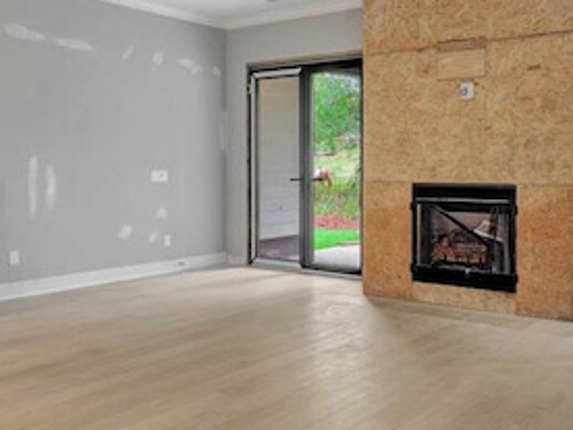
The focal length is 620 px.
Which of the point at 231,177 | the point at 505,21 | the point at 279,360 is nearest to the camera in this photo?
the point at 279,360

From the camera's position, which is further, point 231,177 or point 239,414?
point 231,177

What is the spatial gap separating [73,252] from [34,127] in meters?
1.27

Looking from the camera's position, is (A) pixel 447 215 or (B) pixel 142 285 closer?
(A) pixel 447 215

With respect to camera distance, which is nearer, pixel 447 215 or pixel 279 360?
pixel 279 360

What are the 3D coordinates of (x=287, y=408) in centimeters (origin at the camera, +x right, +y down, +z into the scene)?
(3, 95, 323)

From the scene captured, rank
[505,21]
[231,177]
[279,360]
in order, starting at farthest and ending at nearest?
[231,177] → [505,21] → [279,360]

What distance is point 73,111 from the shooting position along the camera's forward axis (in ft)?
21.5

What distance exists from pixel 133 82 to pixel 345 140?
236cm

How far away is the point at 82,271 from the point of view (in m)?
6.77

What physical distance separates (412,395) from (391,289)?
8.12ft

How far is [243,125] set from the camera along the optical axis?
307 inches

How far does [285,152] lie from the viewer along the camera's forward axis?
7541 mm

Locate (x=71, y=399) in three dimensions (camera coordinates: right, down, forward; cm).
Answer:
(-106, 93, 356)

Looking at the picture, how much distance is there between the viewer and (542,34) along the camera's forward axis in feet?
15.0

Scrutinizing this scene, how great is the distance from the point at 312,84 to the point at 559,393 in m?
4.80

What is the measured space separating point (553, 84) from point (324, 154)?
10.0ft

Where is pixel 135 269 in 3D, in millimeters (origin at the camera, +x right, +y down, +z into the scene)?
(-1555, 550, 7205)

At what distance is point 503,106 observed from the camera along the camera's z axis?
16.0 feet

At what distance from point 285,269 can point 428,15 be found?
11.3 ft

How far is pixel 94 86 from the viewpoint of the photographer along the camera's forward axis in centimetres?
671

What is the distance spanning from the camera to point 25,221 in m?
6.33

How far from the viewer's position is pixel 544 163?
4661mm
